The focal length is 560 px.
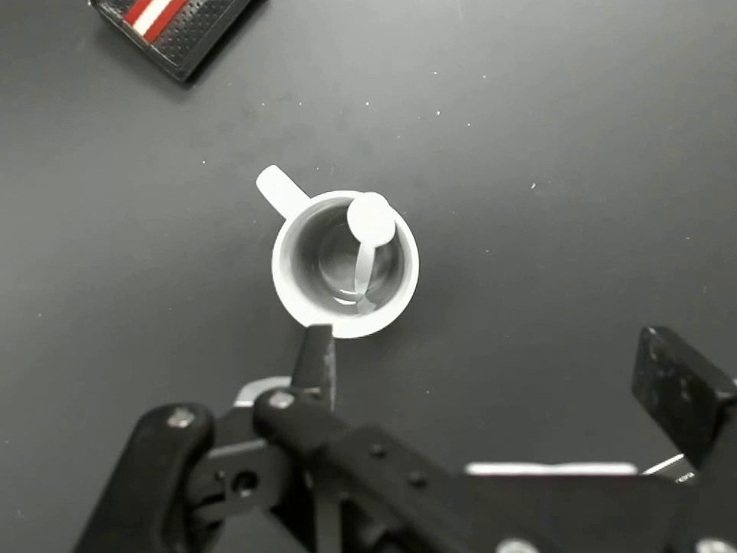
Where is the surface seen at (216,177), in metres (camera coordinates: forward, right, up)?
(0.450, -0.121, 0.078)

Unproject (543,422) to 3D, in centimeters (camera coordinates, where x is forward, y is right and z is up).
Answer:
(46.1, 14.4, -12.0)

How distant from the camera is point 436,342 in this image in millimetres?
457

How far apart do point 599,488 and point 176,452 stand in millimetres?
71

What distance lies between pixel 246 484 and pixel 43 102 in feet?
1.45

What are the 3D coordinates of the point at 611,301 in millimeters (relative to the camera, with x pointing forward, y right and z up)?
(454, 198, -20)

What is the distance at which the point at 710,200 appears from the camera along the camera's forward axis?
447mm

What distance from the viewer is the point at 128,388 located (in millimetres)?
464

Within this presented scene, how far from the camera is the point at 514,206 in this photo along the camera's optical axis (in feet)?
1.47

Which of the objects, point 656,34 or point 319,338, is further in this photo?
point 656,34

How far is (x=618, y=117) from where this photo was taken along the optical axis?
1.454 ft

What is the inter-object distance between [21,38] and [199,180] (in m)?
0.17

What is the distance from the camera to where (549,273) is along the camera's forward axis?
1.484 feet

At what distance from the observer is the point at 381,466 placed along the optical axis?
0.288 ft

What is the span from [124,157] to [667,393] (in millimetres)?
427

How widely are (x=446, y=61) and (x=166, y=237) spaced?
0.858 ft

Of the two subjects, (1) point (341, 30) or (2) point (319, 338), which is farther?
(1) point (341, 30)

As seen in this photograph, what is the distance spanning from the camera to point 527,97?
0.44m

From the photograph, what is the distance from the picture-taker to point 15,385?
0.47m

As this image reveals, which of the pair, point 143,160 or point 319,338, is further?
point 143,160

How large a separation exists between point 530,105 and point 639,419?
0.27m
